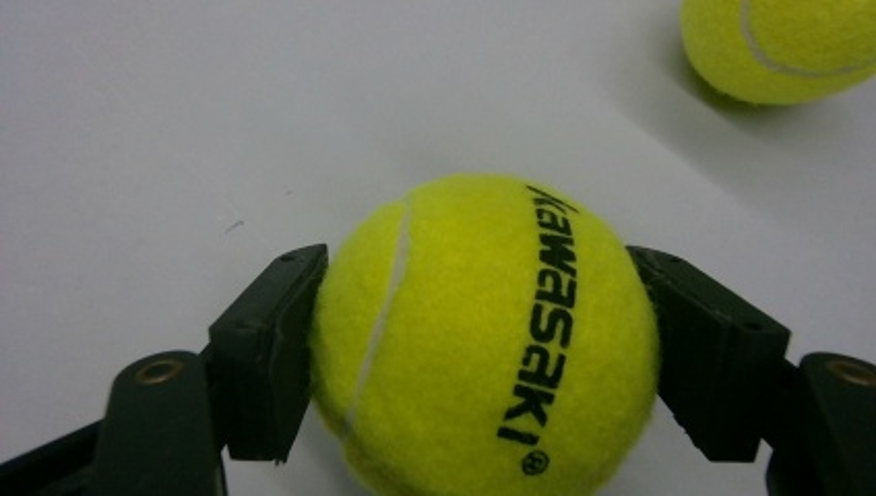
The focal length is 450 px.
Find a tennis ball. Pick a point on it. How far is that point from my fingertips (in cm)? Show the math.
Where the fingertips would meet: pixel (472, 282), depth ~ 11.2 cm
Tennis ball: pixel (484, 335), depth ~ 6.4 cm
Ahead = object depth - fingertip depth = 6.4 - 11.2 = -4.8 cm
Right of the fingertips ~ -0.2 cm
Down from the fingertips ~ 0.4 cm
Total distance = sqrt(ahead**2 + right**2 + down**2) = sqrt((-4.8)**2 + (-0.2)**2 + 0.4**2) = 4.8 cm
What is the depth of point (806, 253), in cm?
14.8
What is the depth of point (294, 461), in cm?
11.8
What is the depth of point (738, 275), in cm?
14.4
